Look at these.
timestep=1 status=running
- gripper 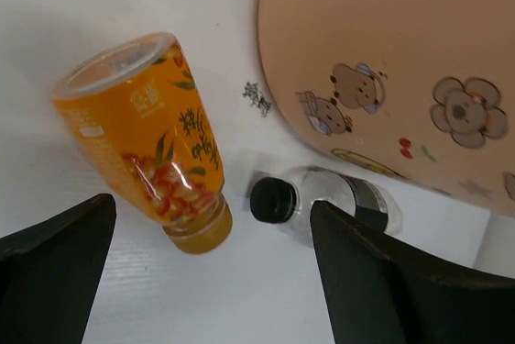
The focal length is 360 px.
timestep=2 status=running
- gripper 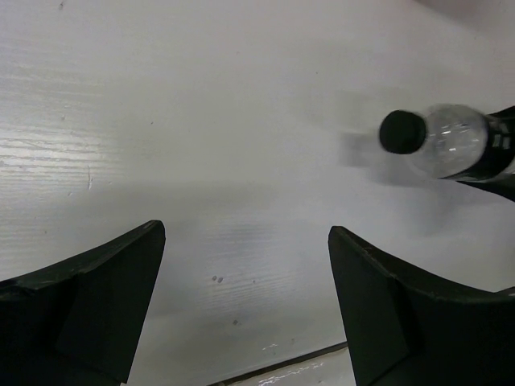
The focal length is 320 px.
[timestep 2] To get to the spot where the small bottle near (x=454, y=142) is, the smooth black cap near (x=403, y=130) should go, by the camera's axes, 38 mm right, 9 mm down and 1 mm back.
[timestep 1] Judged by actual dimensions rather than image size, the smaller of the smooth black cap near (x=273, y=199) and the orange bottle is the smooth black cap.
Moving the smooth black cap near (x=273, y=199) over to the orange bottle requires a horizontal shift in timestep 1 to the left.
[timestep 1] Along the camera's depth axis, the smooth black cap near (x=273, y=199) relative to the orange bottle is farther.
